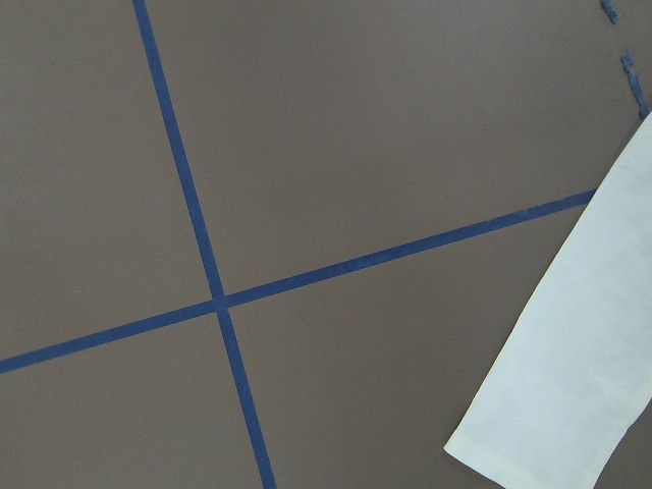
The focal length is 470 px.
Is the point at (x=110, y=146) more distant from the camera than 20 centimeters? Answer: yes
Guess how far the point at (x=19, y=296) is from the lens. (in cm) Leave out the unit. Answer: 37.3
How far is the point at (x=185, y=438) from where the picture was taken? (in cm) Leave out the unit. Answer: 37.1
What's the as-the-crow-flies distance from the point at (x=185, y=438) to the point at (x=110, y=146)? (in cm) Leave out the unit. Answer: 24.3
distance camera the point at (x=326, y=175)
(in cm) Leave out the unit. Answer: 39.7
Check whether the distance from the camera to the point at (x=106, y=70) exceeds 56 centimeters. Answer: no
